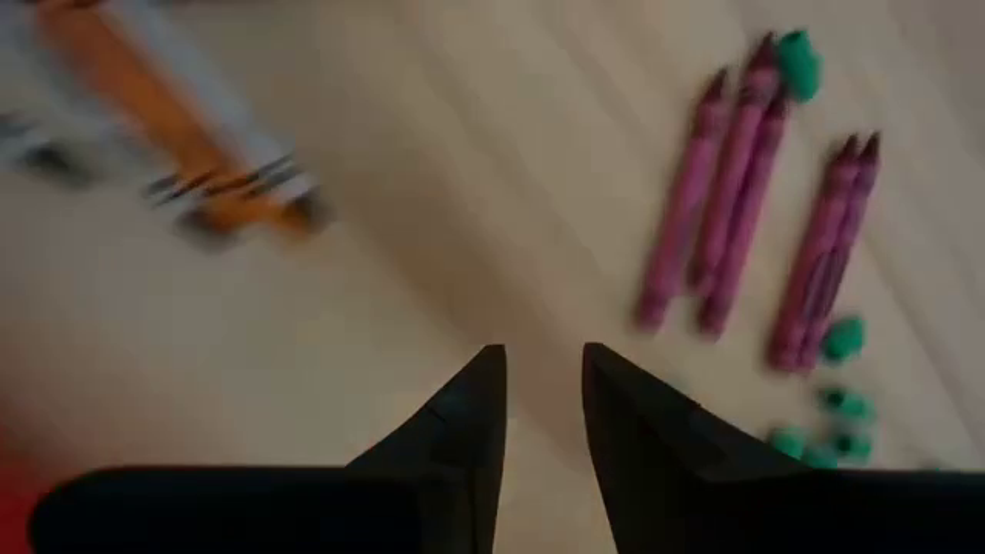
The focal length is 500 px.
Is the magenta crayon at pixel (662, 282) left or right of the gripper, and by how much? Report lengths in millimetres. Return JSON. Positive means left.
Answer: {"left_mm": -46}
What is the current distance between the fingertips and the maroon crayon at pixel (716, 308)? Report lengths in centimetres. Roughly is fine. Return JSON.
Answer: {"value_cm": 9}
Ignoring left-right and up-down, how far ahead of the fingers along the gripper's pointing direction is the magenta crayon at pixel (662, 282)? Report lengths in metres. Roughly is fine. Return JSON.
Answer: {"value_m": 0.07}
